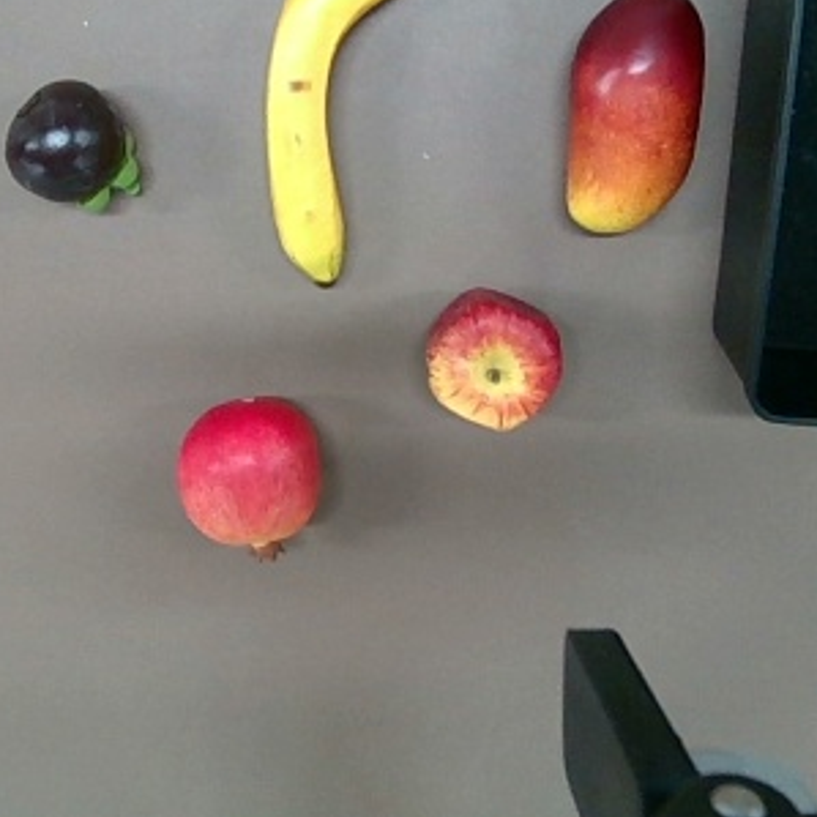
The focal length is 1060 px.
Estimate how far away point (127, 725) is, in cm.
64.6
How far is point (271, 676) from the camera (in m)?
0.631
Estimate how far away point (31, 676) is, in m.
0.645
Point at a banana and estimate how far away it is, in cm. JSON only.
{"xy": [312, 97], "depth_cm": 52.8}
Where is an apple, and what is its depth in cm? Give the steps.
Position in the image: (495, 362)
Endpoints: (429, 335), (556, 385)
Apparent size = √((556 - 429)² + (385 - 335)²) = 136 px
True size ≈ 6.7 cm
Distance = focal length × true size / apparent size = 1060 × 6.7 / 136 = 52.2 cm
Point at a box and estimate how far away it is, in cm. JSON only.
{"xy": [766, 135], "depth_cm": 47.8}
